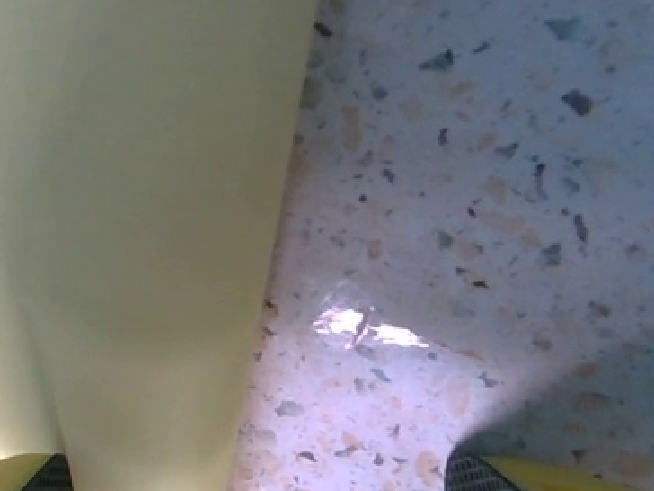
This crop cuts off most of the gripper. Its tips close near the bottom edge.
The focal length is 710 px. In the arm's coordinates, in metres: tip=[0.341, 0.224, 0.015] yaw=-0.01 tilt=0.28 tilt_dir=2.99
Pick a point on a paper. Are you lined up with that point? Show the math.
Paper: pixel (2, 112)
Where the gripper would land: (279, 454)
Offset right in the image ≈ -0.033 m
Offset up in the image ≈ 0.048 m
Image right, in the arm's axes = (cos(yaw), sin(yaw)) = (cos(-0.01), sin(-0.01)) = (1.000, -0.010)
Image up, in the arm's axes = (-sin(yaw), cos(yaw)) = (0.010, 1.000)
Move = offset right × image right + offset up × image up = -0.033 × (1.000, -0.010) + 0.048 × (0.010, 1.000) = (-0.033, 0.048) m
New position = tip + move = (0.341, 0.224) + (-0.033, 0.048) = (0.308, 0.272) m
Distance to move = √((-0.033)² + 0.048²) = 0.058 m
Lined up (within 0.02 m)? 0.058 ≥ 0.02, so no
